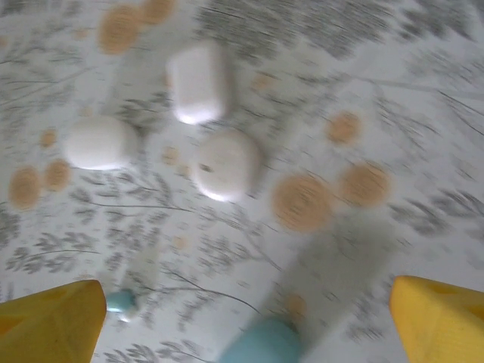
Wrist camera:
The estimated width of the case seen at column 199, row 82 is 0.048 m.
The span of the round white disc seen at column 225, row 164 from edge to edge is 0.046 m.
The light-blue capsule seen at column 265, row 344 appears at a camera distance of 0.169 m.
